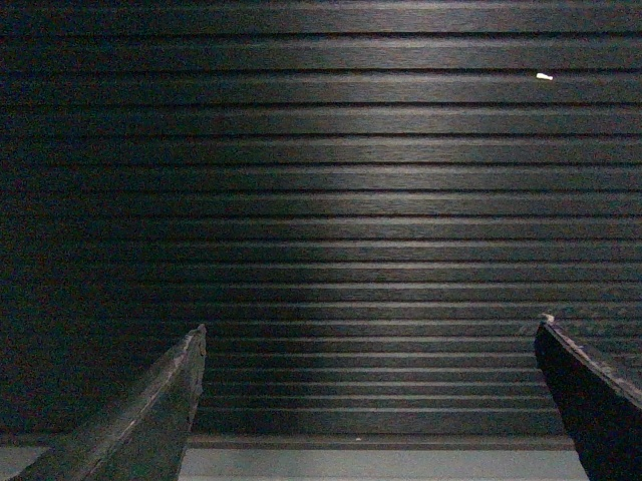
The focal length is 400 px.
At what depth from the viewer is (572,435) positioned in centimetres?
8.5

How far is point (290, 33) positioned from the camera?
0.859 ft

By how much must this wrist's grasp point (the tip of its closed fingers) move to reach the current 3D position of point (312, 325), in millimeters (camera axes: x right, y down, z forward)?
(-26, 52, 292)

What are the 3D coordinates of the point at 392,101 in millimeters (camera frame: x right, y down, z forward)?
(44, -104, 284)

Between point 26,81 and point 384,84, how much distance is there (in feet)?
0.807

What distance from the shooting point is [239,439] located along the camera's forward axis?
0.482 metres

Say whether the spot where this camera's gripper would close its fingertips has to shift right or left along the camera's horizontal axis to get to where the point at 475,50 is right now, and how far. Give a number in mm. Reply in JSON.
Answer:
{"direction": "right", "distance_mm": 88}

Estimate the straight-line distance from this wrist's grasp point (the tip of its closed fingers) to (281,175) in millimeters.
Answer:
226

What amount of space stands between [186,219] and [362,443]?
0.332 m

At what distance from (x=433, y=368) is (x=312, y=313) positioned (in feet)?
0.479

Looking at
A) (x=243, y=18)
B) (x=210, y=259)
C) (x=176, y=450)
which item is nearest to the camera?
(x=176, y=450)

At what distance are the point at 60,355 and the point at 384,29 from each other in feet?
1.375

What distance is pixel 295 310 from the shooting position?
38.4cm

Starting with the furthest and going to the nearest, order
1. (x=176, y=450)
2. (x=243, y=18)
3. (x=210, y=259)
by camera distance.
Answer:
(x=210, y=259)
(x=243, y=18)
(x=176, y=450)

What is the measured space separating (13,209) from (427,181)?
0.335 metres

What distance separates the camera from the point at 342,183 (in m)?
0.314

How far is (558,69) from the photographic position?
0.271m

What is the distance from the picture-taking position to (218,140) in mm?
296

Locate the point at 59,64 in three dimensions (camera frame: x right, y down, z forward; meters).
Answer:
(-0.182, -0.124, 0.269)

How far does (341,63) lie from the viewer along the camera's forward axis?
10.62 inches

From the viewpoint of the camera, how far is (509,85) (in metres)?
0.276

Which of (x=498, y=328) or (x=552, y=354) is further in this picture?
(x=498, y=328)

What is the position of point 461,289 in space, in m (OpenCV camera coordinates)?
(0.122, 0.038, 0.372)

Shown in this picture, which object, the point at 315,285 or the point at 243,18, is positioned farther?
the point at 315,285

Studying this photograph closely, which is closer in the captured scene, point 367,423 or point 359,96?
point 359,96

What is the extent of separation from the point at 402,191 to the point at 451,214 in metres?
0.048

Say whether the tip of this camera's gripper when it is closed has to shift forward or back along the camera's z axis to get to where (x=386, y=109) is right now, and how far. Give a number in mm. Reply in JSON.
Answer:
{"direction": "forward", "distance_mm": 185}
